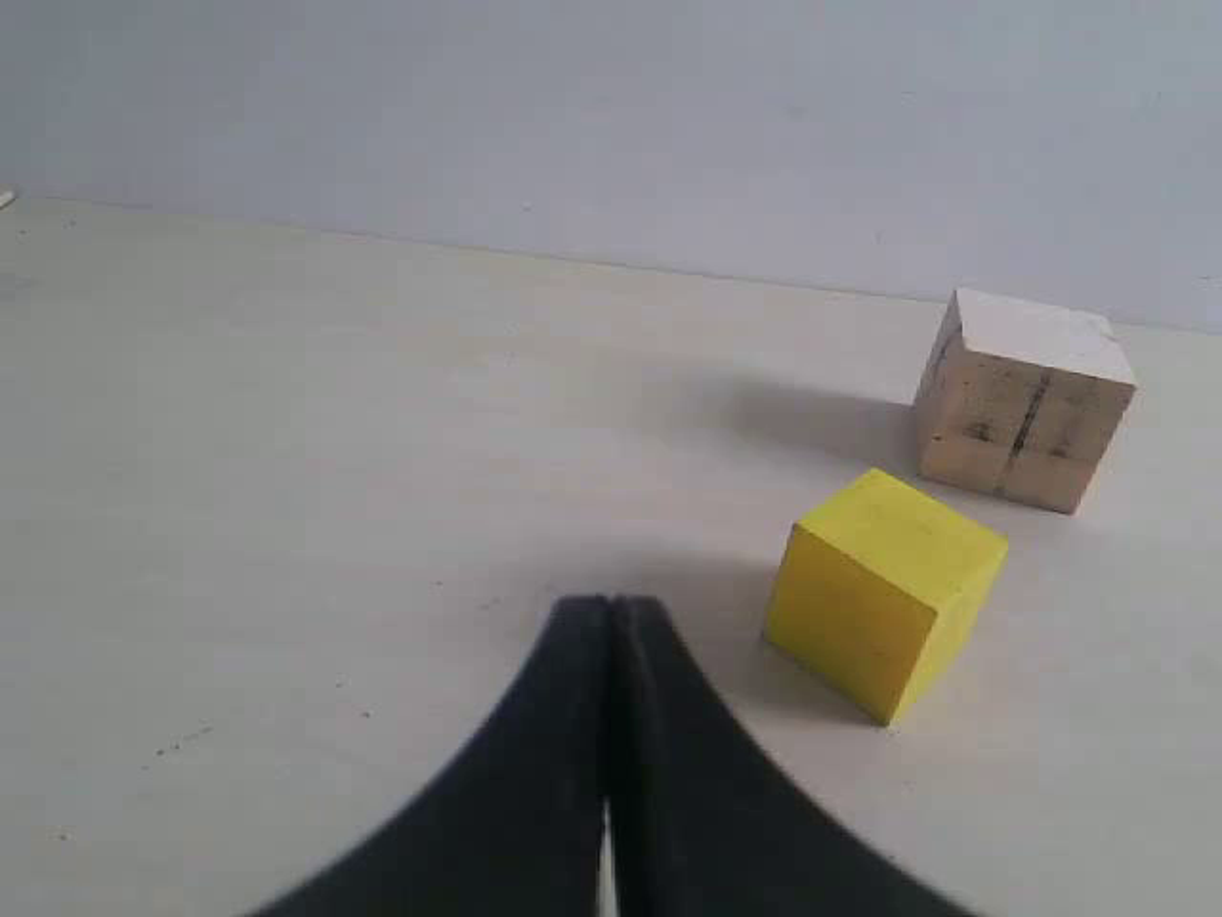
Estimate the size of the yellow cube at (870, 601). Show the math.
Physical size ≈ 8.2 cm
Opposite edges: (827, 681), (927, 496)
Apparent size = √((927 - 827)² + (681 - 496)²) = 210 px
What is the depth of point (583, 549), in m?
0.413
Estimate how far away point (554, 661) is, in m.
0.096
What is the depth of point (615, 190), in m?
0.649
